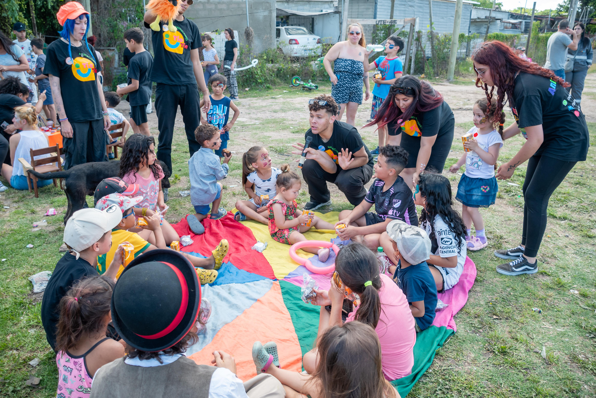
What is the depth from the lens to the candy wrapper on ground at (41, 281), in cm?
350.2
